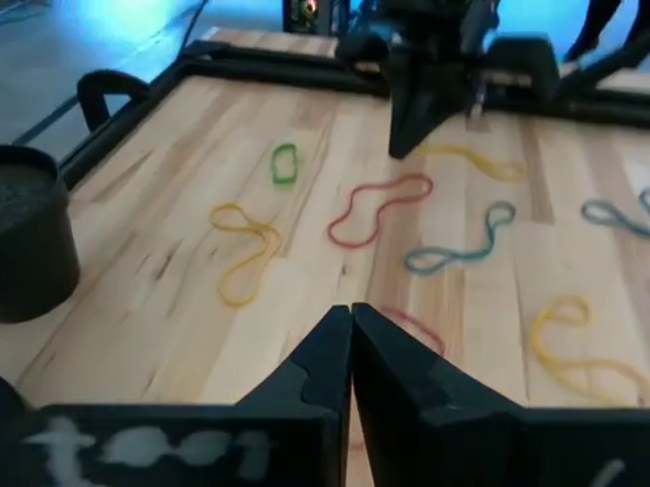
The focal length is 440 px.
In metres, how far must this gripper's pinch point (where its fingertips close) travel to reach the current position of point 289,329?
0.236

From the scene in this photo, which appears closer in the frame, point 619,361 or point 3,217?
point 3,217

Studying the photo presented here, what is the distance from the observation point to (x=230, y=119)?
556 mm

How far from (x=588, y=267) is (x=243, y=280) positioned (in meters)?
0.304

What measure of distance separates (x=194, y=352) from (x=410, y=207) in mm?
250

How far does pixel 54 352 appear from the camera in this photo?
31.6cm

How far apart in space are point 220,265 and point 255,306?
0.184 feet

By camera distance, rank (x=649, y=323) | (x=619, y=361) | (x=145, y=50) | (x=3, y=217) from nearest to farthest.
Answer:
(x=3, y=217), (x=619, y=361), (x=649, y=323), (x=145, y=50)

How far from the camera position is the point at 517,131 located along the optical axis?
0.554m

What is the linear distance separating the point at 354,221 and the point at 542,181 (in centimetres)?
21.8

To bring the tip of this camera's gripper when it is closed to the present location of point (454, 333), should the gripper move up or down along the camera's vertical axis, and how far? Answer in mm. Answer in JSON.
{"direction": "down", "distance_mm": 49}

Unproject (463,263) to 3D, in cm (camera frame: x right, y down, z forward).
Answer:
(12.3, 1.8, 39.2)

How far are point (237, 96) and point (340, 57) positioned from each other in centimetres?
23.9

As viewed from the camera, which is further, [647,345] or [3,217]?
[647,345]

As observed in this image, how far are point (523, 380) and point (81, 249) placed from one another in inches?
14.99

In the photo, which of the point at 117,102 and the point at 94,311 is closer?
the point at 94,311

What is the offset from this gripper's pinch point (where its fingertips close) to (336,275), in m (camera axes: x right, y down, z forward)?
(0.002, 0.007, 0.269)

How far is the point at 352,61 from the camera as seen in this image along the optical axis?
40.6 centimetres

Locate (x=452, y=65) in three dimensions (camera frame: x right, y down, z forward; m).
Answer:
(0.099, -0.138, 0.342)

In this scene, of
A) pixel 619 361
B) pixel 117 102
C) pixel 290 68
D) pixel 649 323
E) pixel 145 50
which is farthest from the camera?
pixel 145 50

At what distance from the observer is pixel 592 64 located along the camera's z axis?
530mm

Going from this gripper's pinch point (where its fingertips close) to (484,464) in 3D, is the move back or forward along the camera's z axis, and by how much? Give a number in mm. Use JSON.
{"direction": "back", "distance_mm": 67}

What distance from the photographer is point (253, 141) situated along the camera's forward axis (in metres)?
0.522

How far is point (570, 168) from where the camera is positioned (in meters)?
0.498

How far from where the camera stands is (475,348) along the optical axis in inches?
13.00

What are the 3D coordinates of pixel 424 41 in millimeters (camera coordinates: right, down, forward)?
(80, -164, 357)

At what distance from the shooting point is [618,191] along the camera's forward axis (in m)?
0.471
